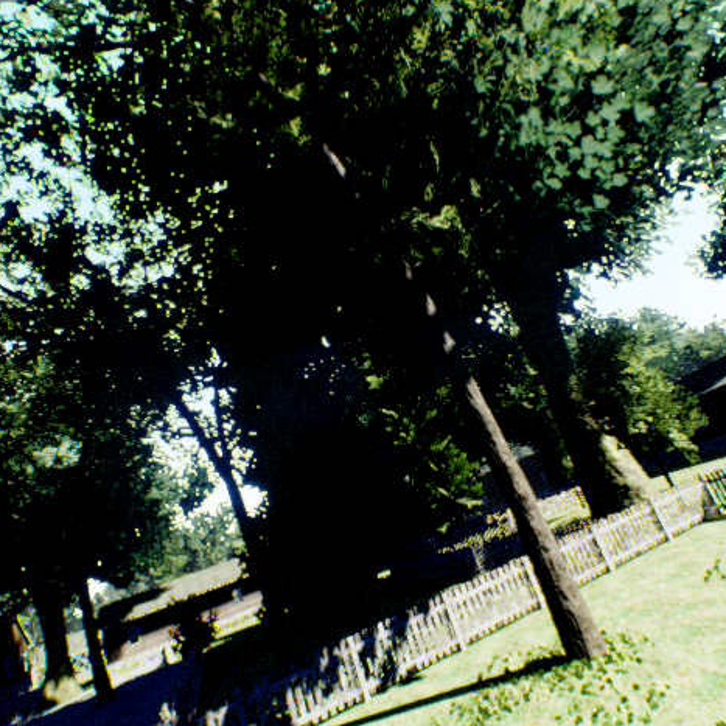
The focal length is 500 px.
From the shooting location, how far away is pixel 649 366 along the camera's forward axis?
65.4m

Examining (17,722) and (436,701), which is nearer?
(436,701)

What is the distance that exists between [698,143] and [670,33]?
1202cm

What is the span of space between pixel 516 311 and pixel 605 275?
14.9 meters

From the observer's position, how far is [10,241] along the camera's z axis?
1644 centimetres

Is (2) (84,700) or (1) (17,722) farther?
(1) (17,722)

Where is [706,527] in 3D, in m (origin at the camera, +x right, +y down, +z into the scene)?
(10.26, 4.91, 14.13)

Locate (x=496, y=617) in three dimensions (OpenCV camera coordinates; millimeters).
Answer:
(3372, 6366, 12160)

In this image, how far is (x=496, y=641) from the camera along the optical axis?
1127 cm

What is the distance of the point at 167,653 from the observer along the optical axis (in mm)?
38752

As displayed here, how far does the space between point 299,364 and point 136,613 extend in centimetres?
3771

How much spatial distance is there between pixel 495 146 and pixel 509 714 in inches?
513

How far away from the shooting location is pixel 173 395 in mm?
18659

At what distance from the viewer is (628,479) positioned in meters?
21.3

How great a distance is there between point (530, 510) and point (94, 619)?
32.1 meters

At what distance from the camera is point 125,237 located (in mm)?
14804

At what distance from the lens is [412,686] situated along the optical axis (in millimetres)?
10479

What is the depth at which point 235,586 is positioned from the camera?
54027 mm

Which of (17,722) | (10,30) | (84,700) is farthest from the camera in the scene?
(17,722)

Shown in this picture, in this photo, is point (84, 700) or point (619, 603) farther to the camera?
point (84, 700)

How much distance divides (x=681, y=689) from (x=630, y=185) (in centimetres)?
1811

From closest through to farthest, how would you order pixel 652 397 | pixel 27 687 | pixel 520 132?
pixel 520 132, pixel 652 397, pixel 27 687

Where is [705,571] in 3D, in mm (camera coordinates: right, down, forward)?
(7296, 4435, 10091)
